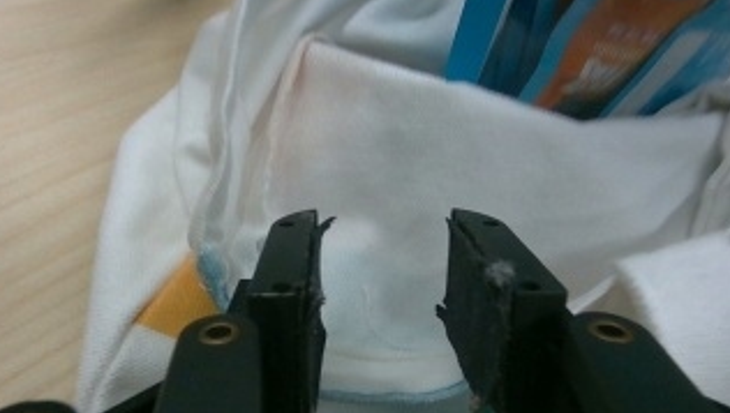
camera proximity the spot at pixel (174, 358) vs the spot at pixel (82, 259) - the spot at pixel (174, 358)
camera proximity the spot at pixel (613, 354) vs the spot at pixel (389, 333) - the spot at pixel (613, 354)
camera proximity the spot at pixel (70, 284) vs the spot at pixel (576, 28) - the spot at pixel (576, 28)
